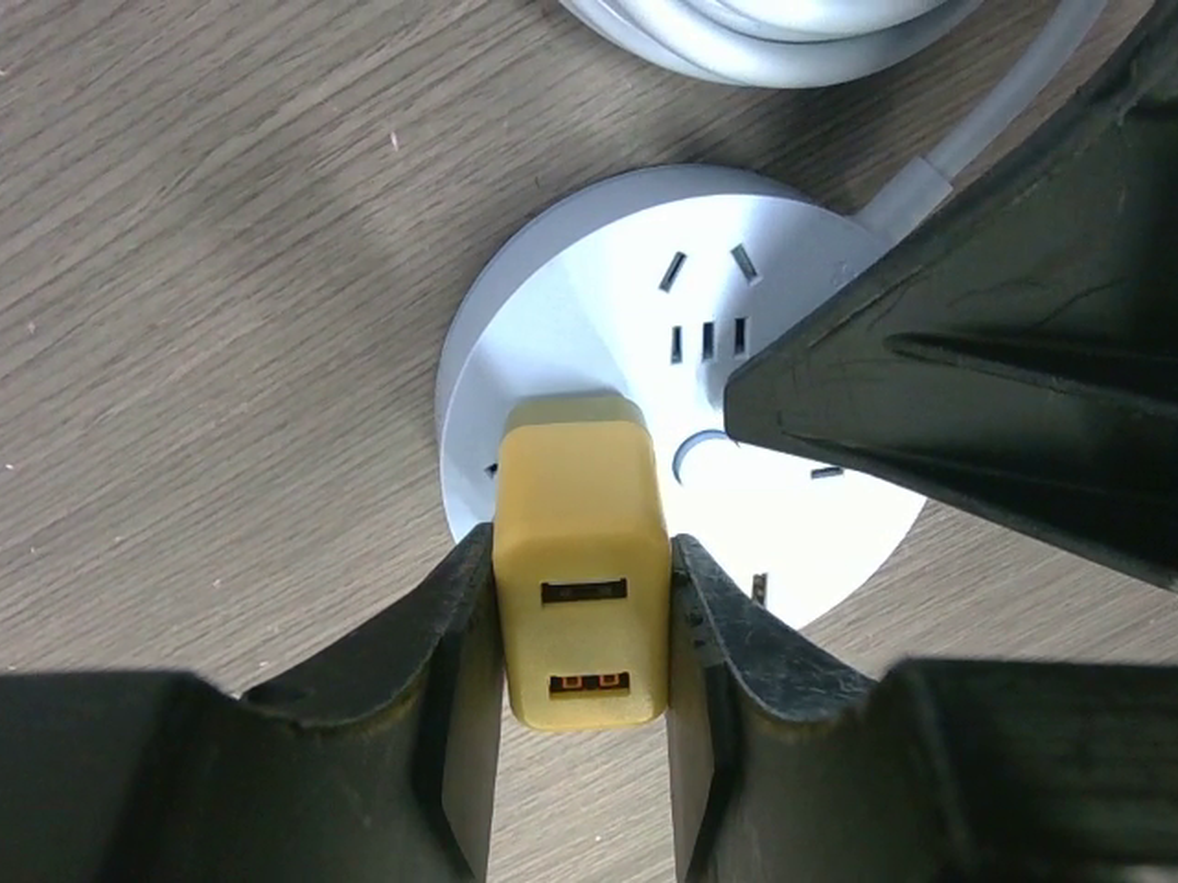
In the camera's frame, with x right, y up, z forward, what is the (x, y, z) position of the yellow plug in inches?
-0.1, -0.5, 4.4
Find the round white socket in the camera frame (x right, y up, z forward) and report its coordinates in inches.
0.5, 1.2, 5.6
